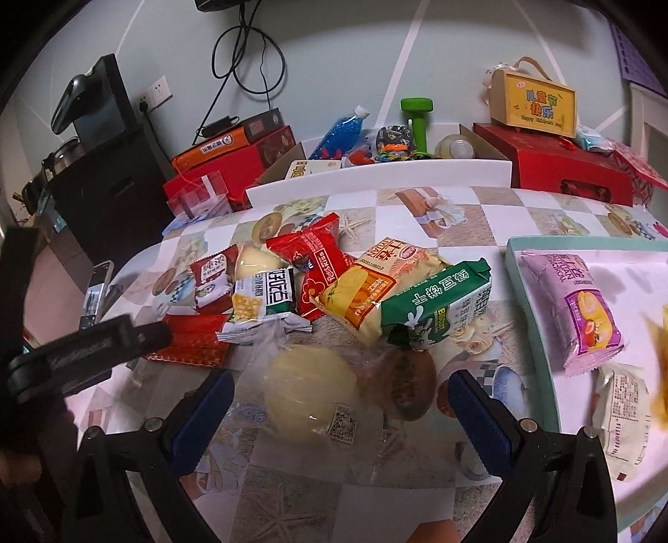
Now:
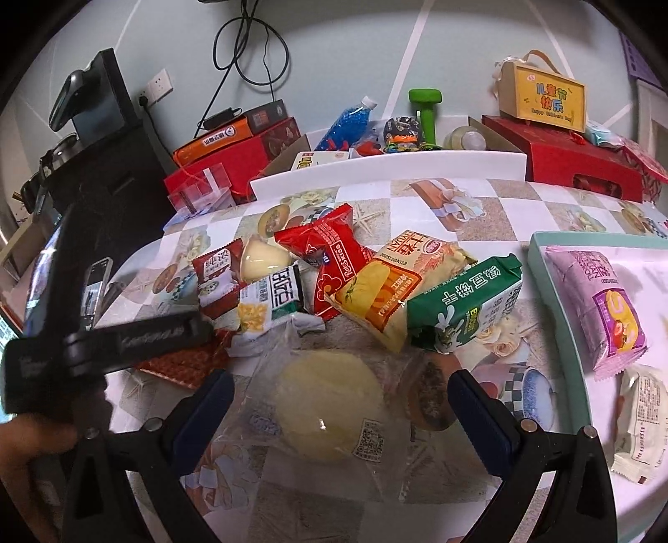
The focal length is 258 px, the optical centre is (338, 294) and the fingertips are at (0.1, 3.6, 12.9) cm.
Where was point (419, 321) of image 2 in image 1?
[390, 320]
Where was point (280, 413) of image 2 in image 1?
[268, 401]
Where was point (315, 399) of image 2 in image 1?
[297, 387]
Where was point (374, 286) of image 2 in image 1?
[352, 289]
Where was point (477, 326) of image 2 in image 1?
[448, 325]
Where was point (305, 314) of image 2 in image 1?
[295, 315]
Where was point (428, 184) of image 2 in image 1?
[413, 193]
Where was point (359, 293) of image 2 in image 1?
[339, 295]
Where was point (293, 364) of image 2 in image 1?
[279, 356]
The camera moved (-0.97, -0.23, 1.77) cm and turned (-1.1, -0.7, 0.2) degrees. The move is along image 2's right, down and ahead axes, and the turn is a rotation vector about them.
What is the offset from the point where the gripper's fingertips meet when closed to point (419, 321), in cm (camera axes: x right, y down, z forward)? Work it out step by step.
In image 1: (390, 320)
Lens distortion: small
Corrected for the turn = (390, 320) rotated by (1.1, 0.7, -0.2) degrees = (393, 315)
Parallax in x = 393 - 419 = -26 px
Pixels from centre = 393 - 338 = 55 px
Depth = (focal length × move right - pixels from centre × move ahead) / parallax = (258 × (-0.97) - 55 × 1.77) / (-26) = (-250.26 - 97.35) / (-26) = -347.61 / (-26) = 13.4 cm
Right of the camera ≈ 4.4 cm
Down from the camera ≈ 1.5 cm
From the fingertips = (right, down, depth) - fingertips = (4.4, 1.5, 13.4) - (0.1, 3.6, 12.9) = (4.3, -2.1, 0.5) cm
Between the fingers? no
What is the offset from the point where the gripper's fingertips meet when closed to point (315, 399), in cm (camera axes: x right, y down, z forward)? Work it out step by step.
In image 1: (297, 387)
Lens distortion: small
Corrected for the turn = (297, 387) rotated by (1.1, 0.7, -0.2) degrees = (301, 381)
Parallax in y = 381 - 399 = -18 px
Pixels from centre = 381 - 294 = 87 px
Depth = (focal length × move down - pixels from centre × move ahead) / parallax = (258 × (-0.23) - 87 × 1.77) / (-18) = (-59.34 - 153.99) / (-18) = -213.33 / (-18) = 11.9 cm
Right of the camera ≈ -1.1 cm
Down from the camera ≈ 5.1 cm
From the fingertips = (right, down, depth) - fingertips = (-1.1, 5.1, 11.9) - (0.1, 3.6, 12.9) = (-1.2, 1.5, -1.0) cm
Between the fingers? maybe
